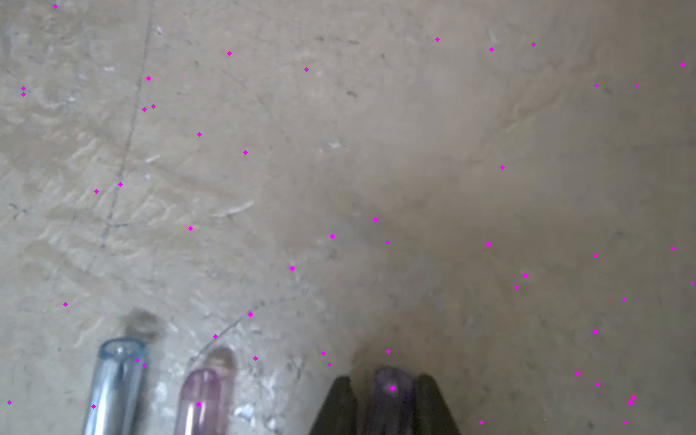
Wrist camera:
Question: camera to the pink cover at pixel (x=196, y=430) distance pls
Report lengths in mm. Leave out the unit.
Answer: 106

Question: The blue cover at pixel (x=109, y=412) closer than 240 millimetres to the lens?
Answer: yes

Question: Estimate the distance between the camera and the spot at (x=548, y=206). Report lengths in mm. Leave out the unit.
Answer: 95

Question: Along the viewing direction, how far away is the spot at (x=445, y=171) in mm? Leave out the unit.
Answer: 97

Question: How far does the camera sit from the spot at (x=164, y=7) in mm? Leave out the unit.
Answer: 103

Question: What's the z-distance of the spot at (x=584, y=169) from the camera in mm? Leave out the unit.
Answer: 93

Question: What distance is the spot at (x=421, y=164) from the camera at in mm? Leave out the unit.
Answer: 98

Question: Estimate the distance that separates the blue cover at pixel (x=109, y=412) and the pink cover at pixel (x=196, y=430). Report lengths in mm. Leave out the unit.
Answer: 20

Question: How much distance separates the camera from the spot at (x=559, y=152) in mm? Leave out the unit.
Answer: 93

